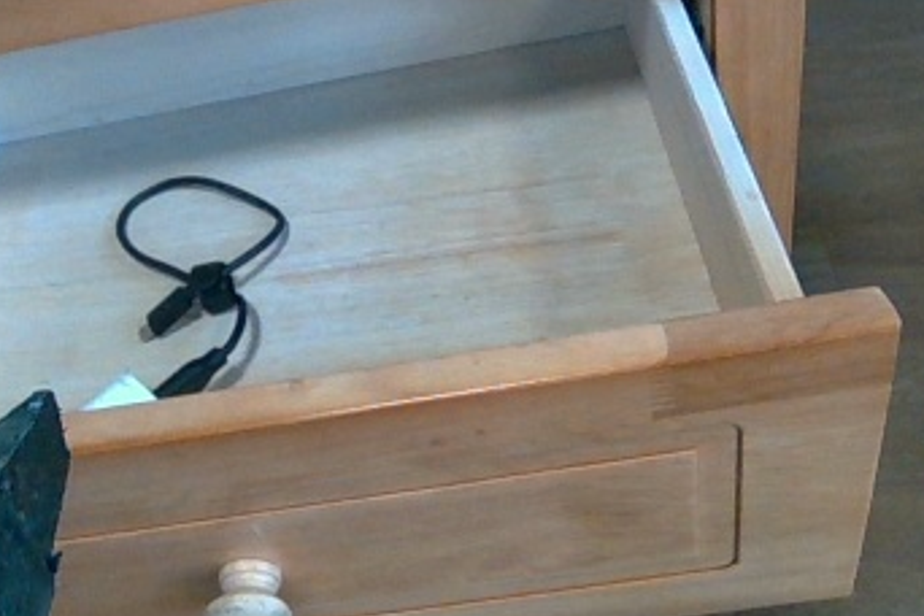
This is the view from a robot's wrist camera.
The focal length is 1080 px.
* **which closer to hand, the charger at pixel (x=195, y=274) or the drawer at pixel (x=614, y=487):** The drawer
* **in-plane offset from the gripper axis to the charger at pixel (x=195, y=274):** Left 9.4 cm, down 19.1 cm
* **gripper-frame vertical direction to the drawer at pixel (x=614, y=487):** Down
